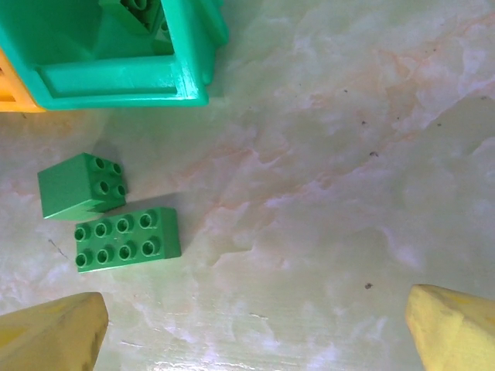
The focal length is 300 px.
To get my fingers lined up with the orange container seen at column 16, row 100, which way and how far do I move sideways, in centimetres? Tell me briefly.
Maybe 15.9 cm to the left.
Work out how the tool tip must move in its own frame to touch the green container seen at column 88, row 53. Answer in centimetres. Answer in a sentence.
The hand-frame displacement from the fingertips to the green container seen at column 88, row 53 is 12.4 cm to the left, 6.9 cm up and 17.7 cm forward.
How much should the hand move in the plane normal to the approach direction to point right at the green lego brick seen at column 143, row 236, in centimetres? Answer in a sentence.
Shift 6.5 cm to the left and 3.0 cm down.
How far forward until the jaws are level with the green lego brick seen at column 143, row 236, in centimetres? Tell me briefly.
8.1 cm.
